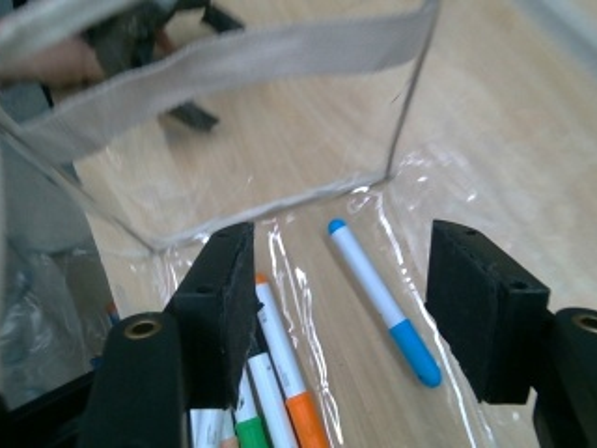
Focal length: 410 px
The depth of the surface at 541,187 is 321 millimeters.
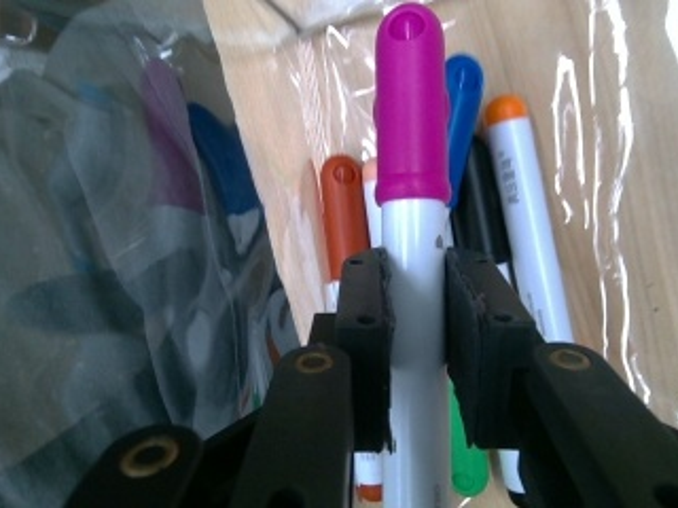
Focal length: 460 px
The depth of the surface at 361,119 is 180 millimeters.
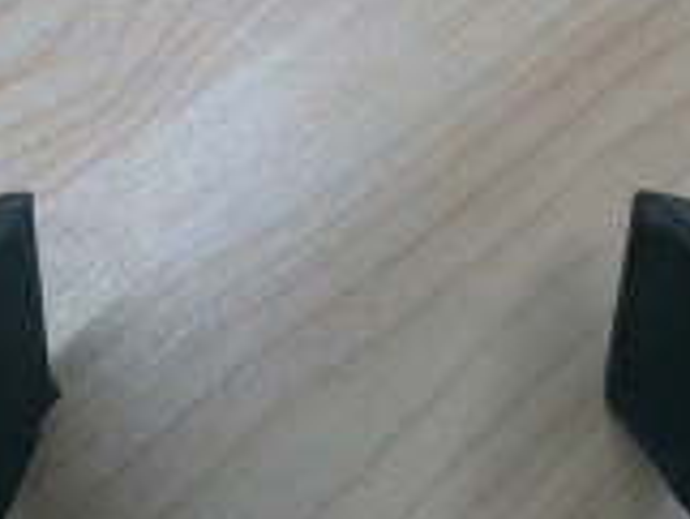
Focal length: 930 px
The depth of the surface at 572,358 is 110 millimeters.
